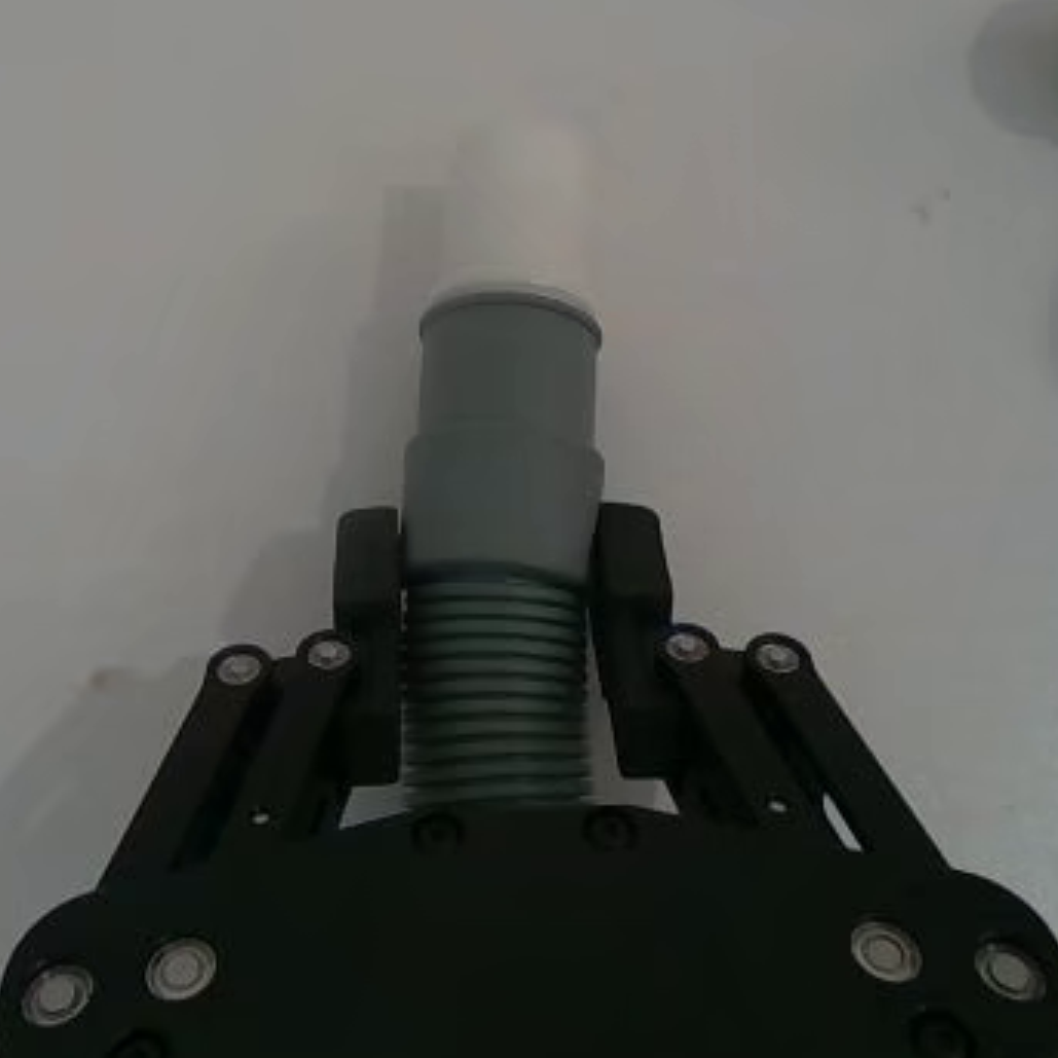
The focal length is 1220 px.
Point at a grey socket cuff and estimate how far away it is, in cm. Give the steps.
Position in the image: (501, 473)
Edge pixels: (500, 572), (511, 292)
Span in the image = sqrt((511 - 500)**2 + (572 - 292)**2) = 280 px
Real span ~ 3.9 cm
Distance = focal length * real span / span in the image = 1220 * 3.9 / 280 = 17.0 cm
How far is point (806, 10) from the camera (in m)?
0.220
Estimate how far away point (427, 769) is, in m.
0.155
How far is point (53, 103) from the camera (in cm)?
22.0
